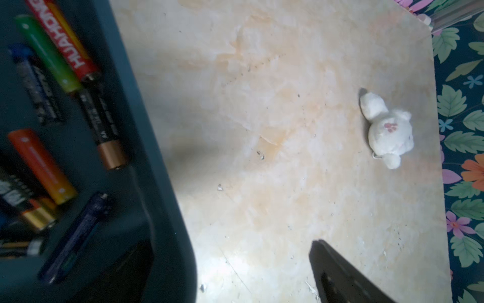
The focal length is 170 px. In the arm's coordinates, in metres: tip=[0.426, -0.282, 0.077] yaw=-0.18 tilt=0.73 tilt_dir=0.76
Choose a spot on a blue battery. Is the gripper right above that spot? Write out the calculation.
Blue battery: at (59, 263)
Spot straight below the gripper: (206, 220)
Error right in the picture ≈ -0.090 m
Error up in the picture ≈ -0.008 m
Picture right, in the arm's axes = (cos(yaw), sin(yaw)) = (cos(-0.18), sin(-0.18)) = (0.984, -0.179)
Picture up, in the arm's axes = (-sin(yaw), cos(yaw)) = (0.179, 0.984)
Move = error right · picture right + error up · picture up = -0.090 · (0.984, -0.179) + (-0.008) · (0.179, 0.984) = (-0.090, 0.008) m
Target = tip + move = (0.426, -0.282) + (-0.090, 0.008) = (0.336, -0.274) m
Distance to move = √((-0.090)² + 0.008²) = 0.090 m
Lined up (within 0.02 m)? 0.090 ≥ 0.02, so no
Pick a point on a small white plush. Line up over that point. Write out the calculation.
Small white plush: at (390, 137)
Spot straight below the gripper: (206, 220)
Error right in the picture ≈ 0.254 m
Error up in the picture ≈ 0.082 m
Picture right, in the arm's axes = (cos(yaw), sin(yaw)) = (cos(-0.18), sin(-0.18)) = (0.984, -0.179)
Picture up, in the arm's axes = (-sin(yaw), cos(yaw)) = (0.179, 0.984)
Move = error right · picture right + error up · picture up = 0.254 · (0.984, -0.179) + 0.082 · (0.179, 0.984) = (0.265, 0.035) m
Target = tip + move = (0.426, -0.282) + (0.265, 0.035) = (0.691, -0.247) m
Distance to move = √(0.265² + 0.035²) = 0.267 m
Lined up to begin with (within 0.02 m)? 0.267 ≥ 0.02, so no
